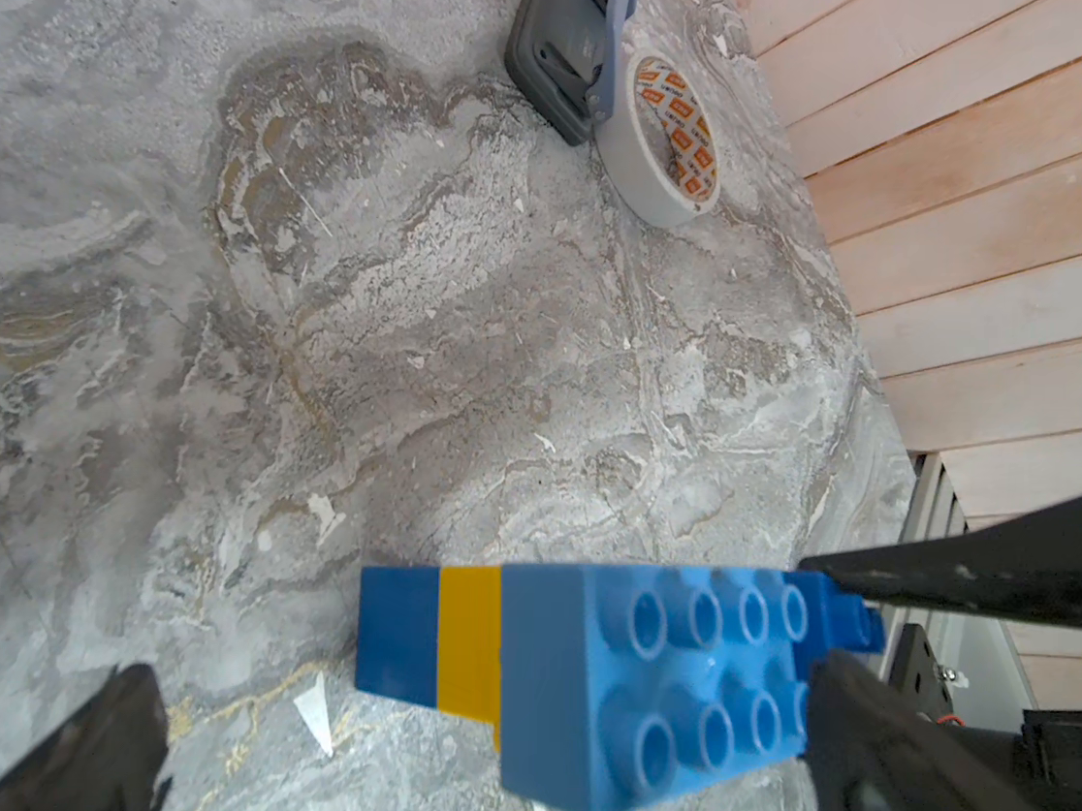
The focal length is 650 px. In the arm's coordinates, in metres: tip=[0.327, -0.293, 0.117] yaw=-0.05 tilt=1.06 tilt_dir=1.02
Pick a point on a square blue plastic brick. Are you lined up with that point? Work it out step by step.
Square blue plastic brick: at (654, 693)
Where the gripper would land, going straight down: (223, 652)
Offset right in the picture ≈ 0.024 m
Offset up in the picture ≈ -0.003 m
Picture right, in the arm's axes = (cos(yaw), sin(yaw)) = (cos(-0.05), sin(-0.05)) = (0.999, -0.050)
Picture up, in the arm's axes = (-sin(yaw), cos(yaw)) = (0.050, 0.999)
Move = offset right × picture right + offset up × picture up = 0.024 × (0.999, -0.050) + (-0.003) × (0.050, 0.999) = (0.024, -0.004) m
Target = tip + move = (0.327, -0.293) + (0.024, -0.004) = (0.351, -0.297) m
Length of the move = √(0.024² + (-0.004)²) = 0.024 m
Lined up (within 0.02 m)? 0.024 ≥ 0.02, so no
